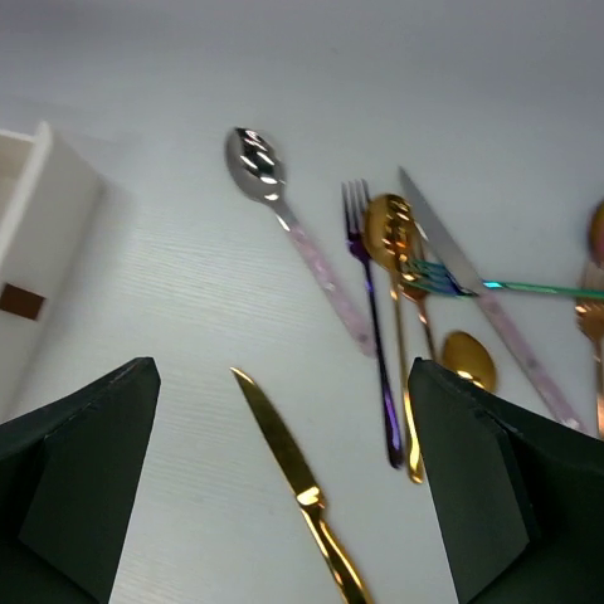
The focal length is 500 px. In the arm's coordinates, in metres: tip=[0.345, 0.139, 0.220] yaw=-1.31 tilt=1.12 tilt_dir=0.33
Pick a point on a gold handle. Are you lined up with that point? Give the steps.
Gold handle: at (350, 584)
Where the gripper would land if lowered vertically: (325, 406)
Gap right in the image ≈ 0.014 m
Gap up in the image ≈ -0.118 m
Image right, in the arm's axes = (cos(yaw), sin(yaw)) = (cos(-1.31), sin(-1.31)) = (0.258, -0.966)
Image up, in the arm's axes = (-sin(yaw), cos(yaw)) = (0.966, 0.258)
Move = gap right × image right + gap up × image up = 0.014 × (0.258, -0.966) + (-0.118) × (0.966, 0.258) = (-0.110, -0.044) m
Target = tip + move = (0.345, 0.139) + (-0.110, -0.044) = (0.235, 0.095) m
Distance to move = √((-0.110)² + (-0.044)²) = 0.118 m
Lined up (within 0.02 m)? 0.118 ≥ 0.02, so no
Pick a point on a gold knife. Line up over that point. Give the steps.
Gold knife: at (311, 500)
Where the gripper would land if lowered vertically: (325, 406)
Gap right in the image ≈ -0.012 m
Gap up in the image ≈ -0.064 m
Image right, in the arm's axes = (cos(yaw), sin(yaw)) = (cos(-1.31), sin(-1.31)) = (0.258, -0.966)
Image up, in the arm's axes = (-sin(yaw), cos(yaw)) = (0.966, 0.258)
Move = gap right × image right + gap up × image up = -0.012 × (0.258, -0.966) + (-0.064) × (0.966, 0.258) = (-0.065, -0.005) m
Target = tip + move = (0.345, 0.139) + (-0.065, -0.005) = (0.280, 0.134) m
Distance to move = √((-0.065)² + (-0.005)²) = 0.065 m
Lined up before the move (within 0.02 m)? 0.065 ≥ 0.02, so no
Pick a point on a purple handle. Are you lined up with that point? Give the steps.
Purple handle: at (506, 327)
Where the gripper would land if lowered vertically: (325, 406)
Gap right in the image ≈ 0.130 m
Gap up in the image ≈ 0.054 m
Image right, in the arm's axes = (cos(yaw), sin(yaw)) = (cos(-1.31), sin(-1.31)) = (0.258, -0.966)
Image up, in the arm's axes = (-sin(yaw), cos(yaw)) = (0.966, 0.258)
Move = gap right × image right + gap up × image up = 0.130 × (0.258, -0.966) + 0.054 × (0.966, 0.258) = (0.086, -0.112) m
Target = tip + move = (0.345, 0.139) + (0.086, -0.112) = (0.431, 0.027) m
Distance to move = √(0.086² + (-0.112)²) = 0.141 m
Lined up (within 0.02 m)? 0.141 ≥ 0.02, so no
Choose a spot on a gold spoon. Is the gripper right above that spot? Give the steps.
Gold spoon: at (464, 355)
Where the gripper would land if lowered vertically: (325, 406)
Gap right in the image ≈ 0.099 m
Gap up in the image ≈ 0.035 m
Image right, in the arm's axes = (cos(yaw), sin(yaw)) = (cos(-1.31), sin(-1.31)) = (0.258, -0.966)
Image up, in the arm's axes = (-sin(yaw), cos(yaw)) = (0.966, 0.258)
Move = gap right × image right + gap up × image up = 0.099 × (0.258, -0.966) + 0.035 × (0.966, 0.258) = (0.059, -0.087) m
Target = tip + move = (0.345, 0.139) + (0.059, -0.087) = (0.404, 0.052) m
Distance to move = √(0.059² + (-0.087)²) = 0.105 m
Lined up (within 0.02 m)? 0.105 ≥ 0.02, so no
